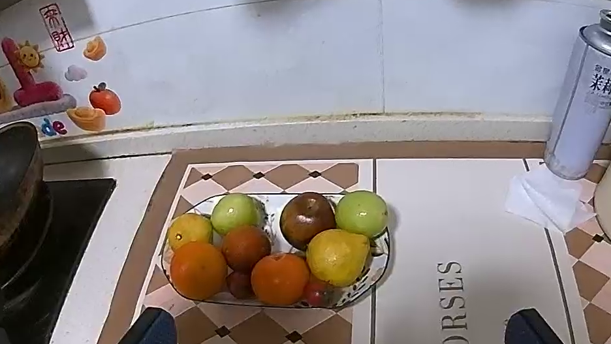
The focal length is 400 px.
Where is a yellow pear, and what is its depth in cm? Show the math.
Pixel: (336, 255)
Opposite edges: (307, 247), (364, 266)
Span in the image = sqrt((364 - 307)^2 + (266 - 247)^2) = 60 px
Real span ≈ 6.1 cm
Distance = focal length * real span / span in the image = 400 * 6.1 / 60 = 40.7 cm
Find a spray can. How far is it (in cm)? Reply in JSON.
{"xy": [601, 58], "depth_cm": 37.6}
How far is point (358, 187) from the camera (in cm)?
54.3
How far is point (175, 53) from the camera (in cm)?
50.0
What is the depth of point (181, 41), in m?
0.486
